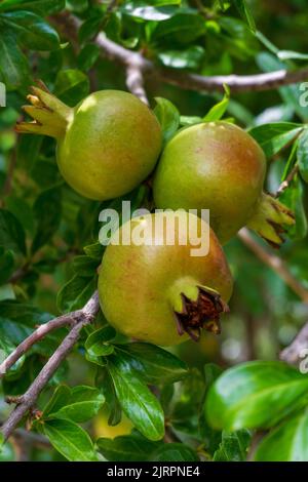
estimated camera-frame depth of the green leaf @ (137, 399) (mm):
649
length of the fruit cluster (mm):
171
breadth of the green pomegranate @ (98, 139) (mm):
70
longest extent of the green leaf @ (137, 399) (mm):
58
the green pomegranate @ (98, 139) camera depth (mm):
696
